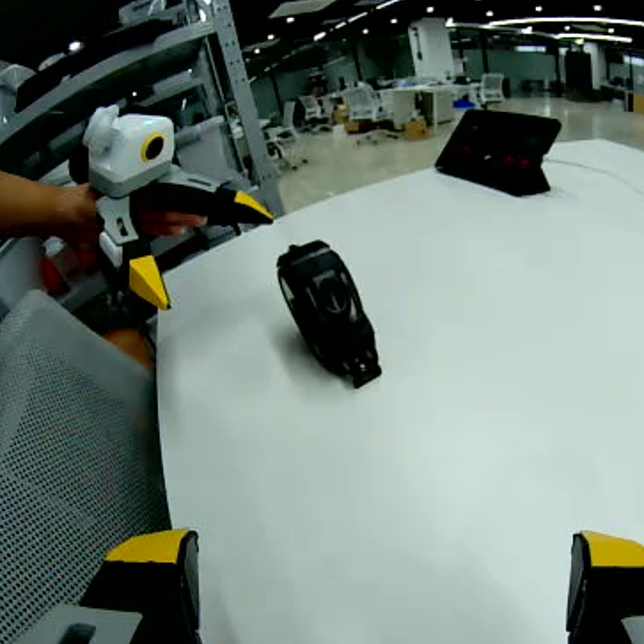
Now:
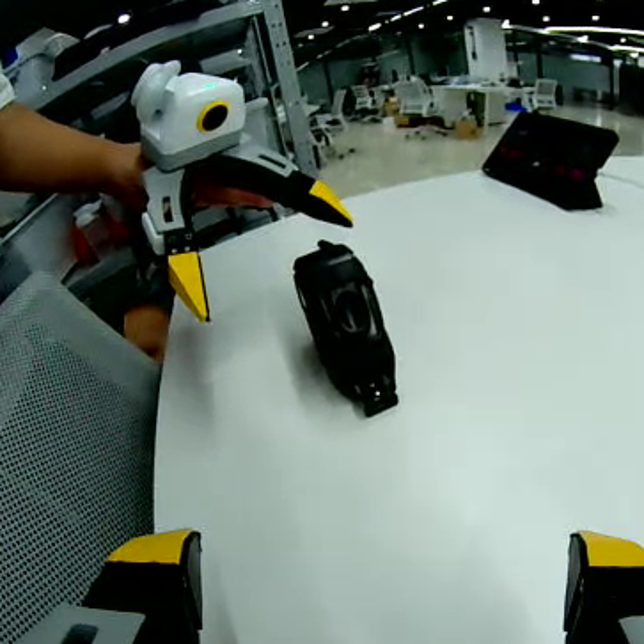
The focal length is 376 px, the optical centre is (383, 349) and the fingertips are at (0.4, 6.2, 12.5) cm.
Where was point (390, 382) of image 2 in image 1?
[372, 355]
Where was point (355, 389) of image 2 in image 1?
[343, 365]
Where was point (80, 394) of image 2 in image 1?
[84, 406]
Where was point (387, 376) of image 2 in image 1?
[370, 351]
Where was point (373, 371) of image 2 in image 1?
[356, 348]
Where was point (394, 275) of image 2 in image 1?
[365, 269]
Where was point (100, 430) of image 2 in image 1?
[105, 438]
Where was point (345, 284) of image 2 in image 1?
[326, 272]
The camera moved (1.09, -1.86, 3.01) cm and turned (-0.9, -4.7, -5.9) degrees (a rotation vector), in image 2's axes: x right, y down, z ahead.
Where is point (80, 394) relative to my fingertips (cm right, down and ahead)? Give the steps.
Match in image 1: (84, 406)
Lens distortion: too large to triangulate
Depth by eye ≈ 22.7 cm
Right of the camera ≈ -24.2 cm
Down from the camera ≈ 3.6 cm
Offset = (right, down, depth) - fingertips = (-24.2, 3.6, 22.7) - (0.4, 6.2, 12.5) = (-24.6, -2.6, 10.2) cm
Between the fingers? no
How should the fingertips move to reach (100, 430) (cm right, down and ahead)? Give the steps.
Match in image 1: (105, 438)
Lens distortion: too large to triangulate
Depth by eye ≈ 23.2 cm
Right of the camera ≈ -22.6 cm
Down from the camera ≈ 6.4 cm
Offset = (right, down, depth) - fingertips = (-22.6, 6.4, 23.2) - (0.4, 6.2, 12.5) = (-23.0, 0.2, 10.7) cm
Between the fingers? no
